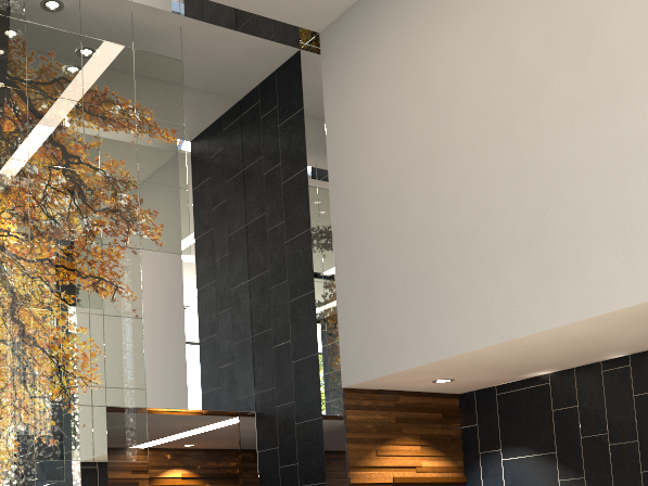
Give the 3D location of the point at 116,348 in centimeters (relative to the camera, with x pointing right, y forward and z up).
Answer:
(-159, 710, -80)

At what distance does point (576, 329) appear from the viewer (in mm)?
6116

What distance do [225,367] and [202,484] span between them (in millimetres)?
3313

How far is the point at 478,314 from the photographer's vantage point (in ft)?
21.6

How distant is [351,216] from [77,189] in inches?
87.4

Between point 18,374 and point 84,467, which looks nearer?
point 18,374

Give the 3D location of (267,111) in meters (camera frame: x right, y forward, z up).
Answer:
(-0.55, 9.26, 1.22)

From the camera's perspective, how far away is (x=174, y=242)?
25.3 ft

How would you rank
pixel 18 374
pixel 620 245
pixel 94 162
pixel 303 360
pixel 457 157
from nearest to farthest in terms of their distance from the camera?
pixel 620 245 < pixel 18 374 < pixel 457 157 < pixel 94 162 < pixel 303 360

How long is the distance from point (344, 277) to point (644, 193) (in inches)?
111

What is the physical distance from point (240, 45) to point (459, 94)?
97.8 inches

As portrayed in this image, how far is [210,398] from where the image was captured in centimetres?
850

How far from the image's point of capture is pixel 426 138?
732cm

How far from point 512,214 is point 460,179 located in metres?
0.60

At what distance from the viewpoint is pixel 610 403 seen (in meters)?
7.14

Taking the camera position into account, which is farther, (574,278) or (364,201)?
(364,201)

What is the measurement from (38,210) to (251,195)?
2.66 meters

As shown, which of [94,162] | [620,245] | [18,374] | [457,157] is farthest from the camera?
[94,162]

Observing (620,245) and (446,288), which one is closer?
(620,245)

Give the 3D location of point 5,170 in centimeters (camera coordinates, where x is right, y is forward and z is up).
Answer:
(-236, 702, 54)

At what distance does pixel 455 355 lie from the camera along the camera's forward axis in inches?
264

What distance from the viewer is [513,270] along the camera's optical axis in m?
6.39

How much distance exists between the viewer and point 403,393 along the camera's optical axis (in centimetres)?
805
